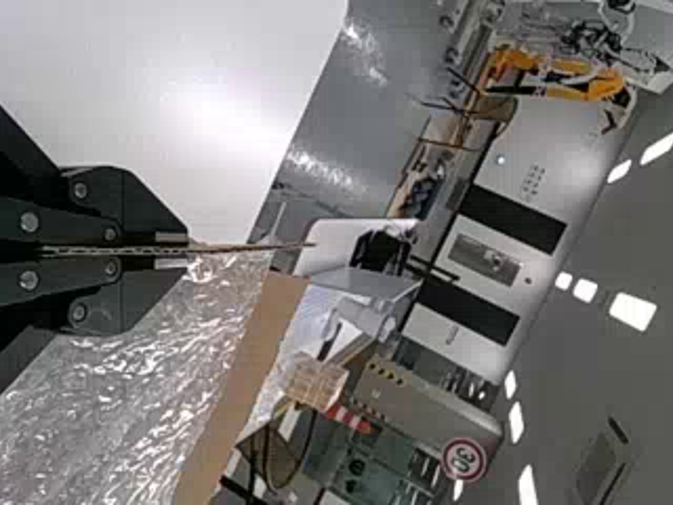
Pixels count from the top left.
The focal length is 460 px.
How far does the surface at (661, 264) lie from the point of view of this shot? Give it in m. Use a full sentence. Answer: Measured from the camera, the surface at (661, 264) is 4.59 meters away.
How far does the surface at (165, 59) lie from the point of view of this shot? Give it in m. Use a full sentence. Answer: Measured from the camera, the surface at (165, 59) is 0.35 meters away.
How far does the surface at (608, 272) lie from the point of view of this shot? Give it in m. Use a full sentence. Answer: Measured from the camera, the surface at (608, 272) is 6.27 meters away.
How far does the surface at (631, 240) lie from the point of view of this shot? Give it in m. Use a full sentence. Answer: Measured from the camera, the surface at (631, 240) is 5.96 meters away.
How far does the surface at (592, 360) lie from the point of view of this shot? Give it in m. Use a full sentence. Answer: Measured from the camera, the surface at (592, 360) is 5.24 meters away.
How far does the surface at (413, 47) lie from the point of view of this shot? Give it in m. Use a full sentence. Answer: Measured from the camera, the surface at (413, 47) is 3.20 meters away.
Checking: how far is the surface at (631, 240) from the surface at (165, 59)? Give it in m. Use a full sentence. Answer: The distance of the surface at (631, 240) from the surface at (165, 59) is about 7.02 meters.
